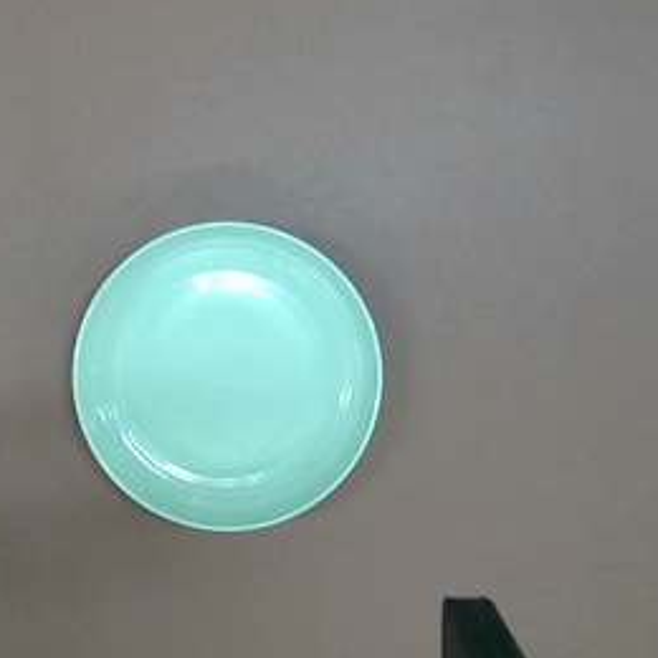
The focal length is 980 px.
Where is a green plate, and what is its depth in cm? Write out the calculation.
Pixel: (226, 375)
Endpoints: (72, 377), (383, 377)
Span in pixels = 383 − 72 = 311 px
Physical span ≈ 20.0 cm
Distance from the camera = focal length × physical span ÷ span in pixels = 980 × 20.0 ÷ 311 = 63.0 cm
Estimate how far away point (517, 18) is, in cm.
64.7
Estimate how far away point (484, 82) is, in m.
0.647
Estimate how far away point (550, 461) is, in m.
0.646
